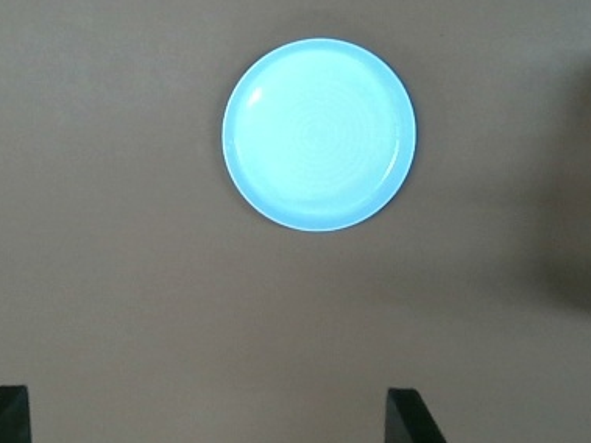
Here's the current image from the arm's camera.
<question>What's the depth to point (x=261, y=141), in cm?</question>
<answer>Maybe 59.8cm.</answer>
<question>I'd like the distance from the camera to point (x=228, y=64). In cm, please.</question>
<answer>I'd estimate 59.2cm.</answer>
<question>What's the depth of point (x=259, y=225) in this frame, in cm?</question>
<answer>Approximately 61.9cm.</answer>
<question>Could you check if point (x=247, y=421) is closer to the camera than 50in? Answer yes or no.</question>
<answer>Yes.</answer>
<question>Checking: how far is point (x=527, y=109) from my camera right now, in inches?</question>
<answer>About 23.6in.</answer>
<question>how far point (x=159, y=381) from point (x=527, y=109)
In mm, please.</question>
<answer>They're about 467mm apart.</answer>
